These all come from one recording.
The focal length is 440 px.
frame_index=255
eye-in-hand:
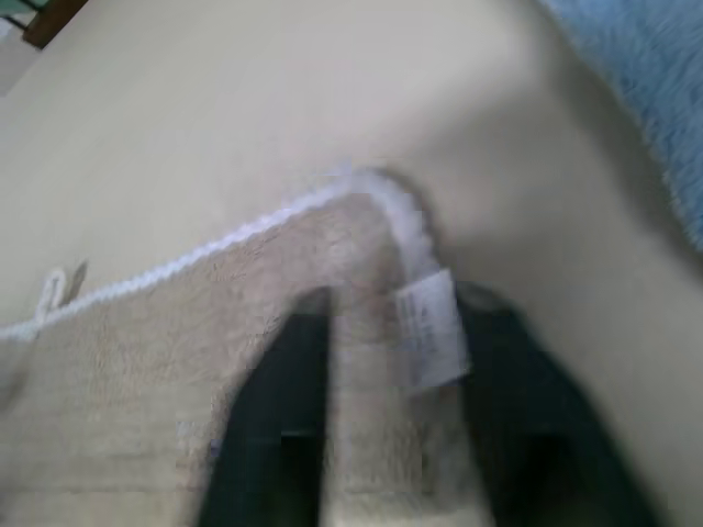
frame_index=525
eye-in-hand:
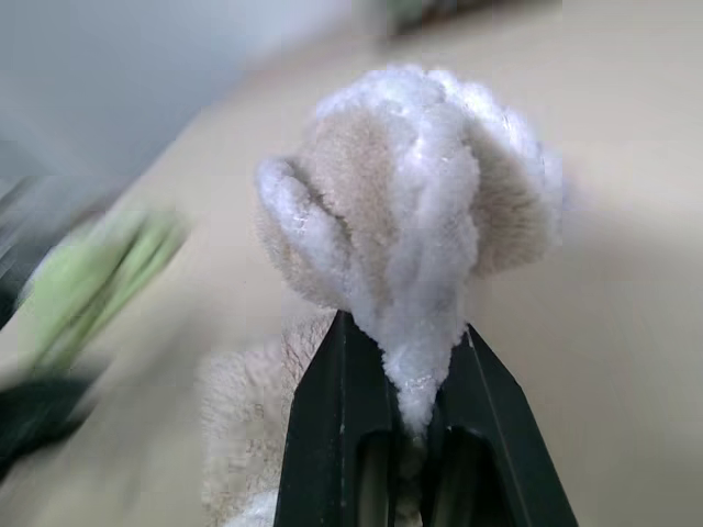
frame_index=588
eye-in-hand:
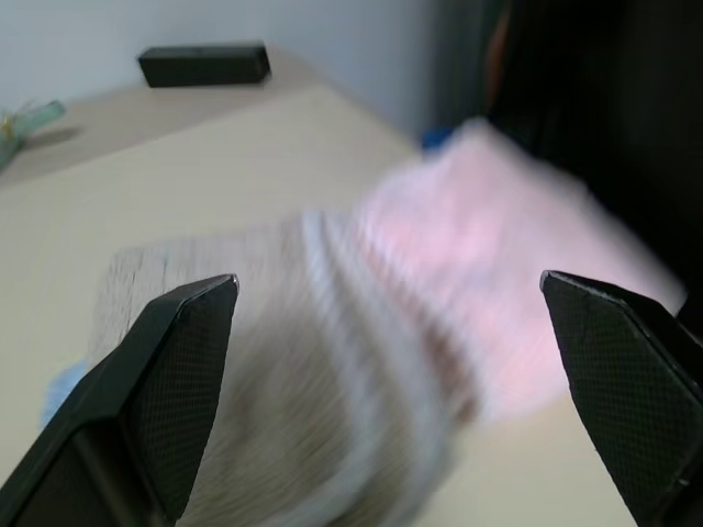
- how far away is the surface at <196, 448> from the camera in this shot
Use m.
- ~0.076m.
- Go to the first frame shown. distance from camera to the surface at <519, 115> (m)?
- ~0.124m.
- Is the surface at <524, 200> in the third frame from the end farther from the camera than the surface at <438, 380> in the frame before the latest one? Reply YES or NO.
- YES.
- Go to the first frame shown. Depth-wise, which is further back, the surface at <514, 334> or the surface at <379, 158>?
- The surface at <379, 158>.
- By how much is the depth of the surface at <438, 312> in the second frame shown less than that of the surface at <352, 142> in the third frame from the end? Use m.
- 0.096m.
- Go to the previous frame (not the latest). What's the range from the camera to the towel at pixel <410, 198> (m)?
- ~0.062m.
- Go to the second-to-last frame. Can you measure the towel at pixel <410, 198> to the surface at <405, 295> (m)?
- ~0.014m.
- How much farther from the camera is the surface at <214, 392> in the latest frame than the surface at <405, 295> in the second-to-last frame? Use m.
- 0.024m.
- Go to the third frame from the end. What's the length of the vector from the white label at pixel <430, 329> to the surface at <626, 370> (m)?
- ~0.043m.
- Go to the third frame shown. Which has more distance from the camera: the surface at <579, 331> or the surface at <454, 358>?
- The surface at <454, 358>.
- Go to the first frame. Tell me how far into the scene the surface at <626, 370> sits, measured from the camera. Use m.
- ~0.093m.
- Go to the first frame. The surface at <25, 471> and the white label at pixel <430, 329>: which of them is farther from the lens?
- The surface at <25, 471>.
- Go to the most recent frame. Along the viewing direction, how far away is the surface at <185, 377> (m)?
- ~0.072m.
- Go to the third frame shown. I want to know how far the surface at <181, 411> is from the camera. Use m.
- ~0.071m.
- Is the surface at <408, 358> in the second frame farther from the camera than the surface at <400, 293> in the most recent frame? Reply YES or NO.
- NO.
